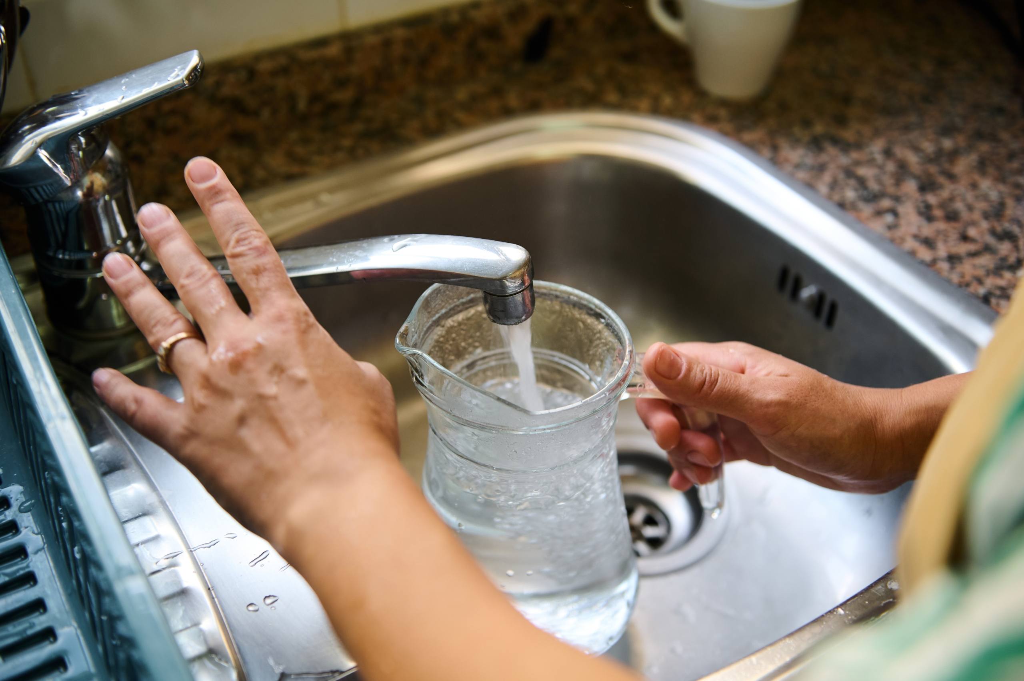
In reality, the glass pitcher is 0.114 metres wide.
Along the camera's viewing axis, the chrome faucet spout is 0.557 metres out.
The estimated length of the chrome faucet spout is 0.164 metres.
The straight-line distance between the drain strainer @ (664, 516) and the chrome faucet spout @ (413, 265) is 0.299 metres.
